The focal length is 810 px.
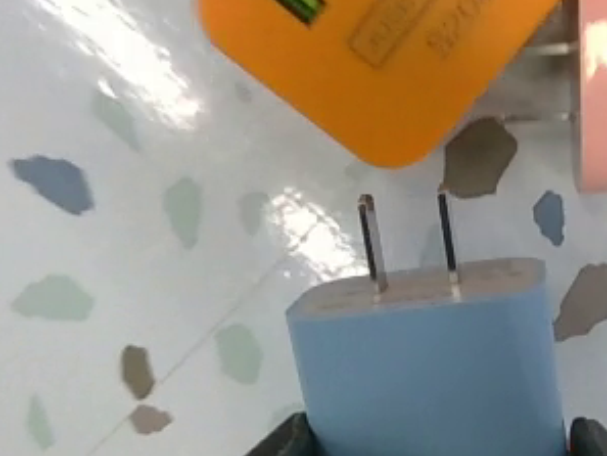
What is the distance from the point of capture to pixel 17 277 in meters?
0.21

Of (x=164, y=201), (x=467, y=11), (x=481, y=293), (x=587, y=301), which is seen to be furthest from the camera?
(x=164, y=201)

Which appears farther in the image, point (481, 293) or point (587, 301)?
point (587, 301)

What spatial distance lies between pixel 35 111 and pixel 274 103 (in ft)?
0.18

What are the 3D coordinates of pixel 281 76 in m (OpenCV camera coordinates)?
(-0.003, -0.026, 0.147)

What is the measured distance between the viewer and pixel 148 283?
19.9 centimetres

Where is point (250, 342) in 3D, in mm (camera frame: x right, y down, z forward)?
(-12, 28, 196)

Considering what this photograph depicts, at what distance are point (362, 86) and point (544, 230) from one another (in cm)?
5.7

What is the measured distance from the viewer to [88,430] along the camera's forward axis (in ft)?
0.69

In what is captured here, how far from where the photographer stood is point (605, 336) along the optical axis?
175 mm

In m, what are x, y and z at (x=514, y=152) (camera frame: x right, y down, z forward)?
(0.046, -0.017, 0.173)

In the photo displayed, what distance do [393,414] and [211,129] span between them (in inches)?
3.49

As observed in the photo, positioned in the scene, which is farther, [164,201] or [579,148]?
[164,201]

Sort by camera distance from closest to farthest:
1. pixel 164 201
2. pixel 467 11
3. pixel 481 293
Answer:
1. pixel 481 293
2. pixel 467 11
3. pixel 164 201

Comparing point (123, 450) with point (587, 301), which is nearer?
point (587, 301)

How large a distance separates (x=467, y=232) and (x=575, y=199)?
0.03m

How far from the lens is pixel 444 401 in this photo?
0.12 metres

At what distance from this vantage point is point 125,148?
0.638 feet

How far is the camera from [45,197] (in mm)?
201

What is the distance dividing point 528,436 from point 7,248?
0.14 m

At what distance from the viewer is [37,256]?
0.672 ft

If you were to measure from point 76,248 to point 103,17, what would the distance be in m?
0.05

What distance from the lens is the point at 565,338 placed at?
0.18 meters
